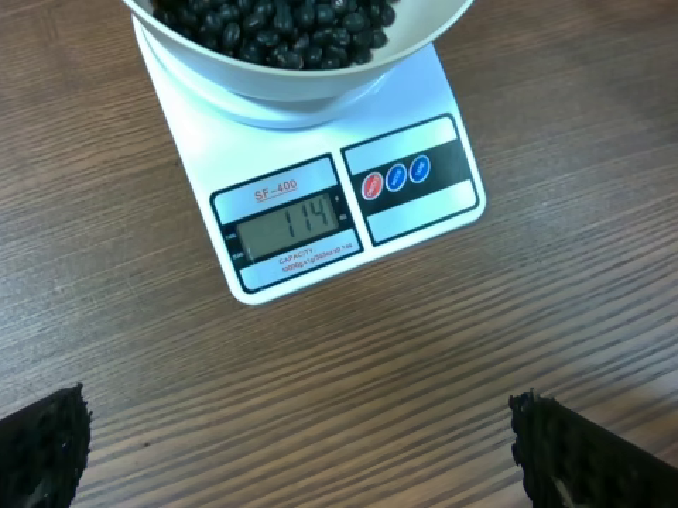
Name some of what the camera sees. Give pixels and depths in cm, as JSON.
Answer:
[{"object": "display", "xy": [287, 230], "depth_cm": 23.8}]

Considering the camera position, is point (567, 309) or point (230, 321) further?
point (567, 309)

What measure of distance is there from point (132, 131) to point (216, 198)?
66mm

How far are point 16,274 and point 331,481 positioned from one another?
0.661 feet

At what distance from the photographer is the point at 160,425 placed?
0.775 feet

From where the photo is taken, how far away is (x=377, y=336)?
26.3 cm

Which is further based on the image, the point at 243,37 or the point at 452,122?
the point at 452,122

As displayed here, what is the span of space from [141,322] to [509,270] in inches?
8.40

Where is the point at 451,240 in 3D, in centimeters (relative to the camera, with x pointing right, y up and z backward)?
(6.6, 0.8, -27.6)

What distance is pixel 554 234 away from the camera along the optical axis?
290 millimetres

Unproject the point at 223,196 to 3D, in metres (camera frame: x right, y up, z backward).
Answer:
(-0.058, 0.029, -0.229)

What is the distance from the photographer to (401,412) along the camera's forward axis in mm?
263

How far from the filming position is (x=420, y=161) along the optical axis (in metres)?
0.25

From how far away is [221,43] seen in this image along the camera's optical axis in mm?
203

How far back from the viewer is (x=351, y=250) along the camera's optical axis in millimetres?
246

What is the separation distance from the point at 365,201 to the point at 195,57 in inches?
4.60

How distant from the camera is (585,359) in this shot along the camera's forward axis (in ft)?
0.94

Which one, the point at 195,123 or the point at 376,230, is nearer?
the point at 195,123
